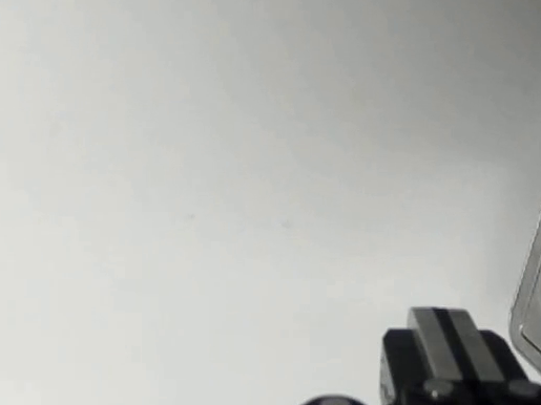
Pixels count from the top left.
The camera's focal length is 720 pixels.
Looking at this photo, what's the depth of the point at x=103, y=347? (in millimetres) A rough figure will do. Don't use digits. three hundred ten millimetres
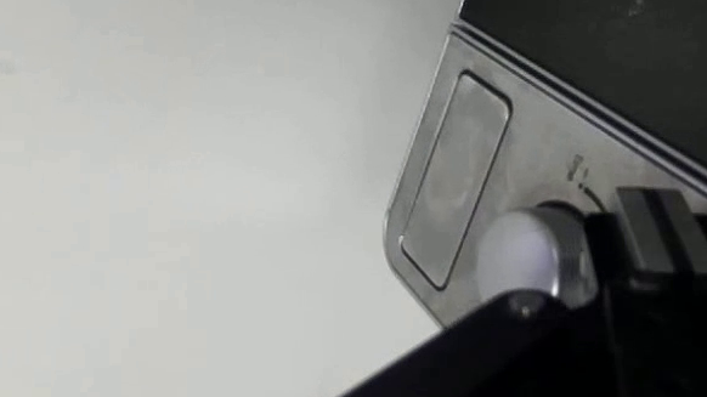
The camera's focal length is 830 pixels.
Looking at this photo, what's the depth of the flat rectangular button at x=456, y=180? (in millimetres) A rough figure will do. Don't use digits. two hundred thirty-six millimetres
